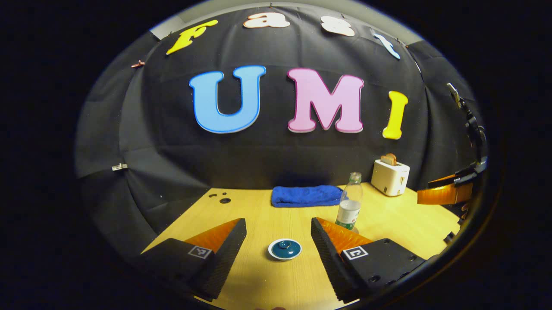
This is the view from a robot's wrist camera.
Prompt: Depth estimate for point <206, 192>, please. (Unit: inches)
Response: About 28.2 in.

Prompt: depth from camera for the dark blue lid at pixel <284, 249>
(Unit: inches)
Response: About 8.7 in.

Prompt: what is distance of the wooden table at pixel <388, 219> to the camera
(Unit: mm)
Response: About 356 mm.

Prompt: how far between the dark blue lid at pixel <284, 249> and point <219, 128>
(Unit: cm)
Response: About 54.1 cm.

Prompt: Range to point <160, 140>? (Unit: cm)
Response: About 52.6 cm.

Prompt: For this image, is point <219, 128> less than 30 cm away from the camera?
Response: No.

